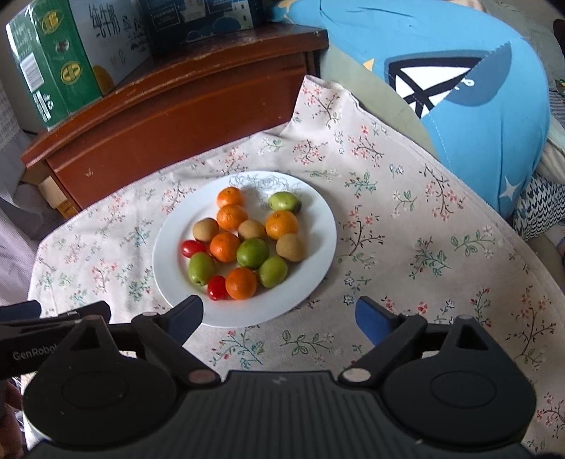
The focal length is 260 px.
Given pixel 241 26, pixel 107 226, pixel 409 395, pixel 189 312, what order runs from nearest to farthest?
pixel 409 395
pixel 189 312
pixel 107 226
pixel 241 26

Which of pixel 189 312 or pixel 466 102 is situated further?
pixel 466 102

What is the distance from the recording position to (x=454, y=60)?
13.0 centimetres

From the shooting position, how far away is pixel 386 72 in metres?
0.209

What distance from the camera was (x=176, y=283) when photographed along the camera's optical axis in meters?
0.253

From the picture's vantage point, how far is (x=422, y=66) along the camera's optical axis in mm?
164

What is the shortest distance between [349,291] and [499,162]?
0.173 m

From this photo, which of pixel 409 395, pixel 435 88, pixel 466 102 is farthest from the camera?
pixel 435 88

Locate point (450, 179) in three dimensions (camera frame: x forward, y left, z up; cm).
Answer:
(18.9, -14.8, 5.0)

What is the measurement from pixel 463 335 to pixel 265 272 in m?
0.181

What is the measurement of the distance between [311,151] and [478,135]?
0.244 metres

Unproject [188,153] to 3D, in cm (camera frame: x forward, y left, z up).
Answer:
(37.6, 14.0, 13.1)

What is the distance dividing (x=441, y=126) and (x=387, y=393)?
0.701 feet

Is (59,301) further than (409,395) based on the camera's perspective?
Yes

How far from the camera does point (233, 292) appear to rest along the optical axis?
0.228 meters

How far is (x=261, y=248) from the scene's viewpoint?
9.67 inches

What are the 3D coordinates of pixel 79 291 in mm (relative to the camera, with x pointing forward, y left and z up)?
(280, 275, -73)

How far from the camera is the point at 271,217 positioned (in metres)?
0.265

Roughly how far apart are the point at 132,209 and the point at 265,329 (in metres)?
0.273

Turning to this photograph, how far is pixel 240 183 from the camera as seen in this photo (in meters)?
0.330

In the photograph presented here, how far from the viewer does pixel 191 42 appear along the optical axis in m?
0.414

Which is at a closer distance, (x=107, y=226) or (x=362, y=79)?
(x=362, y=79)

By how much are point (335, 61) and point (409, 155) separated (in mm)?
179
